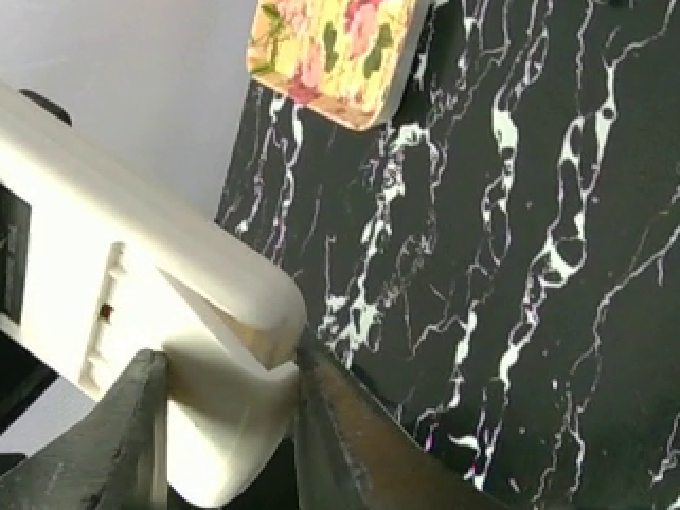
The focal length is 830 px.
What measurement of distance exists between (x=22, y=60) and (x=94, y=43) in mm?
59

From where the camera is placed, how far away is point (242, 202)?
2.263ft

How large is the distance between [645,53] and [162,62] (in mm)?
431

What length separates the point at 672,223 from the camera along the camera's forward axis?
1.121 feet

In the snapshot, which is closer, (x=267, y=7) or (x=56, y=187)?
(x=56, y=187)

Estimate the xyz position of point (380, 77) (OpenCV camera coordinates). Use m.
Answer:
(0.023, -0.109, 0.516)

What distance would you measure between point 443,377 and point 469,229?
0.262 feet

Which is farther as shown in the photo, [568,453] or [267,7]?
[267,7]

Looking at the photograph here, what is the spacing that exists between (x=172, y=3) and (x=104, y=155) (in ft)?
1.849

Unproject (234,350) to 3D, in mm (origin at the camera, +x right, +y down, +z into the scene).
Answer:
(-18, 16, 139)

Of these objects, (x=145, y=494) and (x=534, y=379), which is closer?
(x=145, y=494)

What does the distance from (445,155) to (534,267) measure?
0.313 ft

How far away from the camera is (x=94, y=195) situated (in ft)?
0.450

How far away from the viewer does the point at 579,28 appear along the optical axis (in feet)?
1.287

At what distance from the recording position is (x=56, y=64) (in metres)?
0.646

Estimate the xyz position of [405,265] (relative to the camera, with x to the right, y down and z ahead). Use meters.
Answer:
(0.037, 0.006, 0.488)

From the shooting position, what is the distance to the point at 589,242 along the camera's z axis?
37.6 cm

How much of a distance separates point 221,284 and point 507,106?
1.051 feet

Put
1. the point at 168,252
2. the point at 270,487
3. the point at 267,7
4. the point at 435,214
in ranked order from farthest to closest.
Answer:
the point at 267,7
the point at 270,487
the point at 435,214
the point at 168,252

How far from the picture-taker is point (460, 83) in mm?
460

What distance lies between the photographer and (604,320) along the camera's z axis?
36.5 cm

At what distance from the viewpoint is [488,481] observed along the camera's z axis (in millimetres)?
414

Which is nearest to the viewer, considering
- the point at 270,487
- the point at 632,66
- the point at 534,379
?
the point at 632,66
